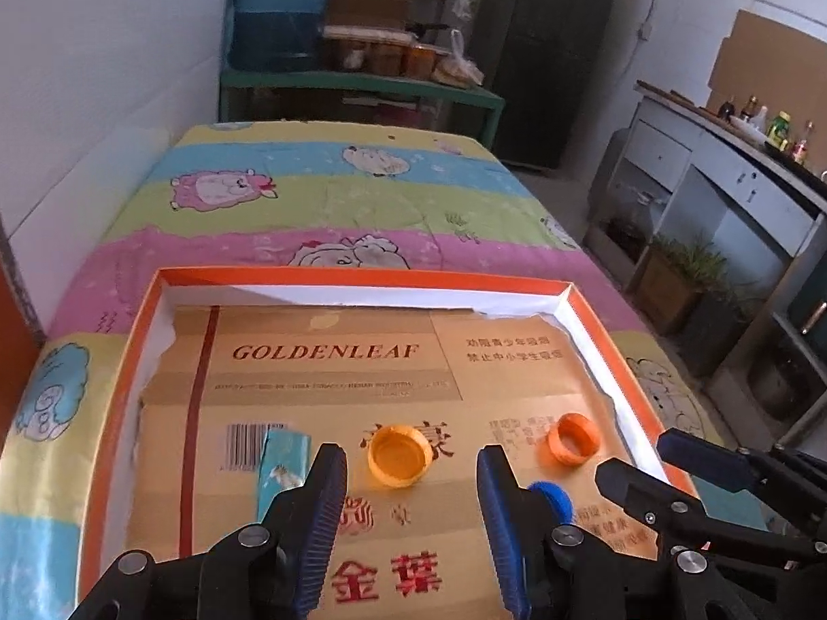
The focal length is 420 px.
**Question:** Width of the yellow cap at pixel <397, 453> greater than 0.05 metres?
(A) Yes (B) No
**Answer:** (B)

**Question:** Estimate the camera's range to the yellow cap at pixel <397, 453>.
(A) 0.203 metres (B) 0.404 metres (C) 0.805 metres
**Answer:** (A)

